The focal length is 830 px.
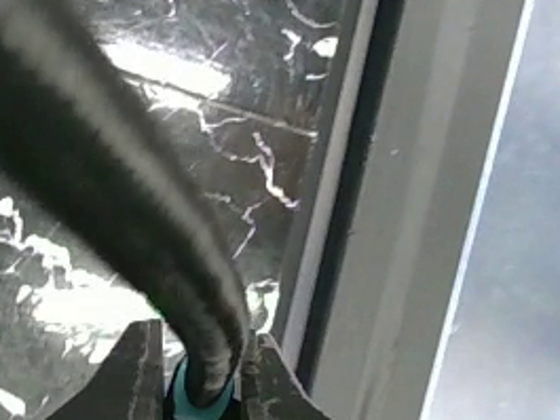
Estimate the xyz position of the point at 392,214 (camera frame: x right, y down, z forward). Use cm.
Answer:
(5.2, 0.2, 39.0)

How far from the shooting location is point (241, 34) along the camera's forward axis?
28.1cm

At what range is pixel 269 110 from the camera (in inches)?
11.87

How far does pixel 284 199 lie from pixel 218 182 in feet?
0.136

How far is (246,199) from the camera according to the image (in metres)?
0.302

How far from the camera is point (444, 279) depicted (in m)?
0.453

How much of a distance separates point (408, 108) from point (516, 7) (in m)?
0.110

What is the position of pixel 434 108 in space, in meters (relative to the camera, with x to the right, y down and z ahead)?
(0.072, -0.048, 0.399)

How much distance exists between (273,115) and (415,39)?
101 mm

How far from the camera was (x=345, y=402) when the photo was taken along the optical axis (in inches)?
15.57

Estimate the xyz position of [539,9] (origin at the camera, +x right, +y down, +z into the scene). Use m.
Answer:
(0.143, -0.111, 0.473)

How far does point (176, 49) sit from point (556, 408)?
0.559m

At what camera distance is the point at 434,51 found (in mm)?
387

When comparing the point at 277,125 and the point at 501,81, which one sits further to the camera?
the point at 501,81

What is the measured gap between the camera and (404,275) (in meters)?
0.414

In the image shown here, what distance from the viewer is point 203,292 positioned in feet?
0.278

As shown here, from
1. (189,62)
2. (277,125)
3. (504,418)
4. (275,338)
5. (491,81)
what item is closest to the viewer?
(189,62)

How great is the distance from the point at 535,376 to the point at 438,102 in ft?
1.026

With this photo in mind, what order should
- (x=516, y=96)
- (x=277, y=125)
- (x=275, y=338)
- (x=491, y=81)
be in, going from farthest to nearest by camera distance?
(x=516, y=96), (x=491, y=81), (x=275, y=338), (x=277, y=125)

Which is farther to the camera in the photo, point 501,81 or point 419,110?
point 501,81

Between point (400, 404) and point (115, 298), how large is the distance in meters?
0.233

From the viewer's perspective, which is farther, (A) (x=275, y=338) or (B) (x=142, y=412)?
(A) (x=275, y=338)

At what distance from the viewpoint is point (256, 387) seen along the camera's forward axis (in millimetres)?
112
